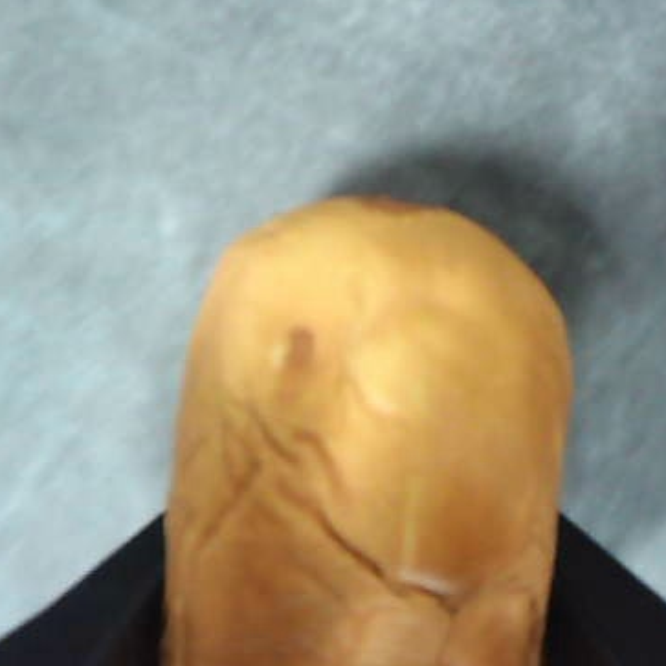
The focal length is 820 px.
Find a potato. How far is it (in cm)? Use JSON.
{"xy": [378, 388], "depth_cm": 7.9}
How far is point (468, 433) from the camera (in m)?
0.078
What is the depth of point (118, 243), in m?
0.134
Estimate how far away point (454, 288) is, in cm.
8.5
